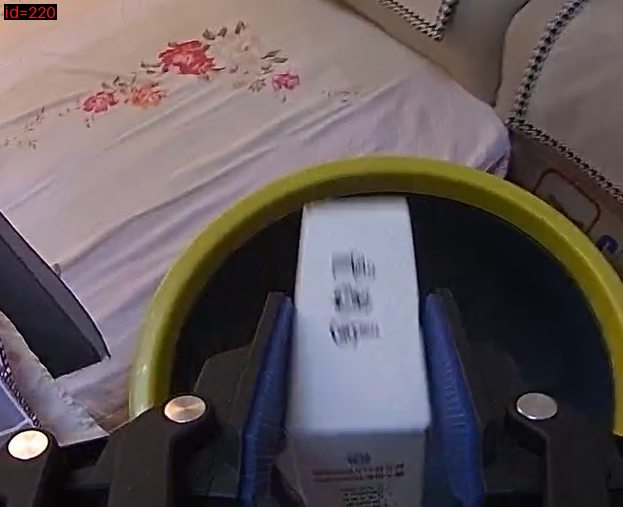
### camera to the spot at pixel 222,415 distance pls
8 centimeters

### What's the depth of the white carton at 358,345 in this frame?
11 centimeters

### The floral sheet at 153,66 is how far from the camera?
105 centimeters

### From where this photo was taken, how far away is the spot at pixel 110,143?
93 centimeters

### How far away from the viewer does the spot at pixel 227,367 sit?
9 centimeters

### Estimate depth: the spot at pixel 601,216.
82 centimeters

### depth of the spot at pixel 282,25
109 centimeters

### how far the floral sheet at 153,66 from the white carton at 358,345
108 centimeters

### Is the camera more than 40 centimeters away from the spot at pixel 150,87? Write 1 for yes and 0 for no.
1

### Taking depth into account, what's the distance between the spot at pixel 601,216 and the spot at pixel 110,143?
91 centimeters

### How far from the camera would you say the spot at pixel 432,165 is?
26 centimeters

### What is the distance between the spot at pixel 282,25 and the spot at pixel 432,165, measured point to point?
95 centimeters

